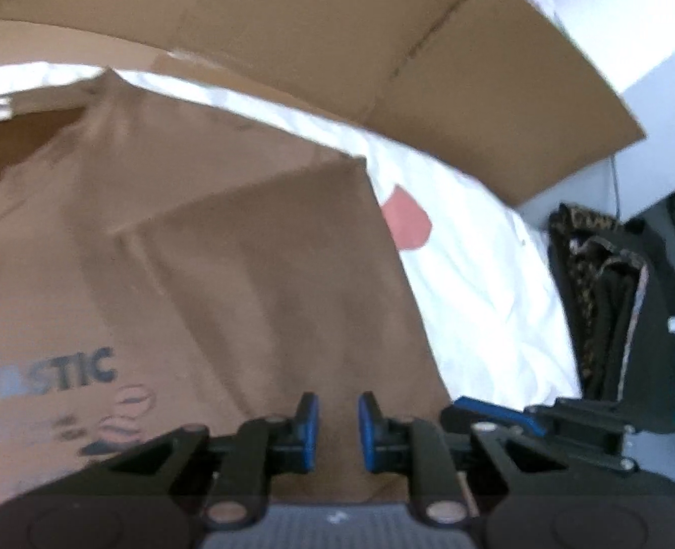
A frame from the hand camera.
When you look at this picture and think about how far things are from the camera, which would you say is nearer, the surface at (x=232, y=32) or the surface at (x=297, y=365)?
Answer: the surface at (x=297, y=365)
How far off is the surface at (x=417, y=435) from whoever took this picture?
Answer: 0.088 m
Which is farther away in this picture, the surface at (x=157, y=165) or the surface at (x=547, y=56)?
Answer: the surface at (x=547, y=56)
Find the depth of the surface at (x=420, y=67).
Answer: 0.302 m
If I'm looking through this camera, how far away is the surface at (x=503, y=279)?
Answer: 0.321 m
